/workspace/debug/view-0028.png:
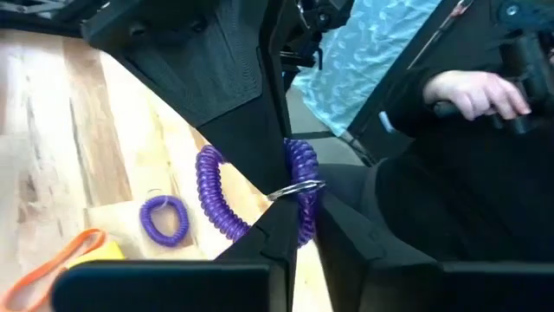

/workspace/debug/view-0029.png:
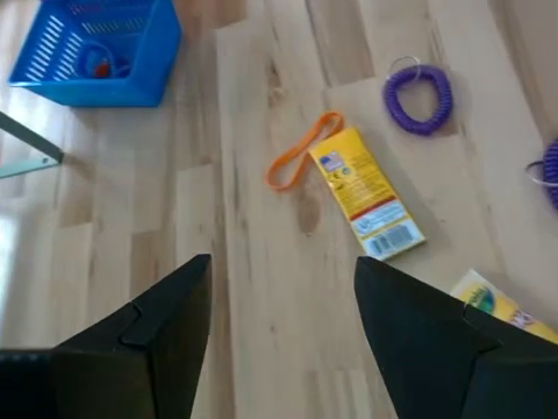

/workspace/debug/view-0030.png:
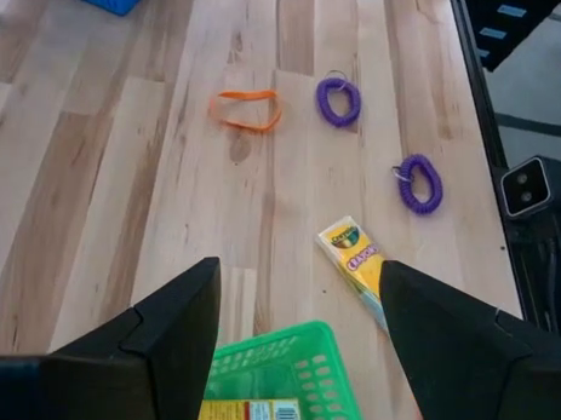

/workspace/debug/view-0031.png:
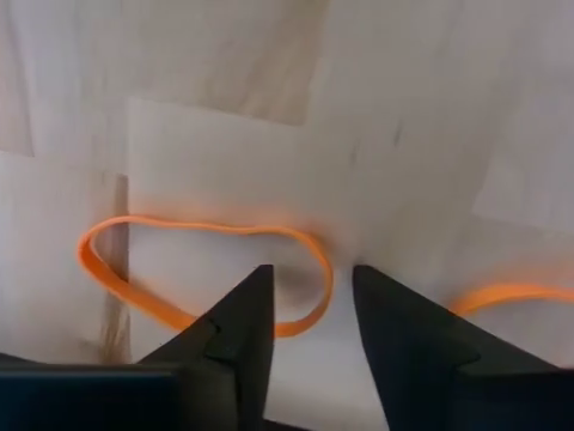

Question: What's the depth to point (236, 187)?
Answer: 0.09 m

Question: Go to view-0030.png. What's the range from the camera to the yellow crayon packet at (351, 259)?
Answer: 0.30 m

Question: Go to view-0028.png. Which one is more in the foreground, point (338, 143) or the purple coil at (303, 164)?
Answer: the purple coil at (303, 164)

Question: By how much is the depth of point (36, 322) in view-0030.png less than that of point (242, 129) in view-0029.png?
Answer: 0.07 m

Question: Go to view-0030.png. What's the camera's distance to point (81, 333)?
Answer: 0.25 m

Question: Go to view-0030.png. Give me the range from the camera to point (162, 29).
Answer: 0.38 m

